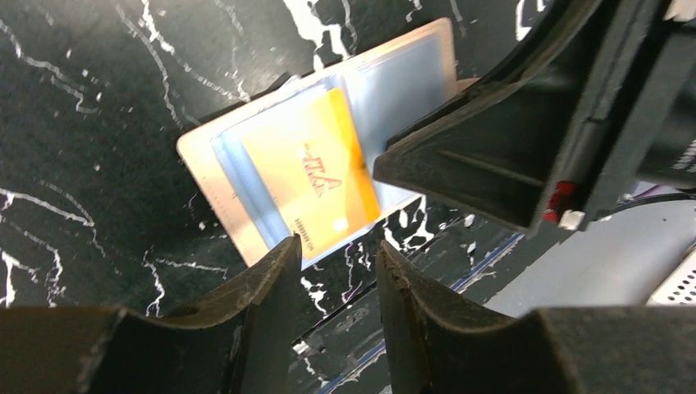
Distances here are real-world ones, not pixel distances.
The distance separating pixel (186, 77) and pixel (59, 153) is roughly 5.8 cm.
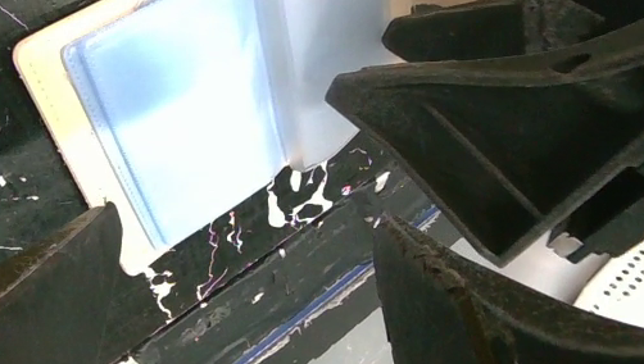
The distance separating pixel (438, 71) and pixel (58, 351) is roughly 12.9 cm.
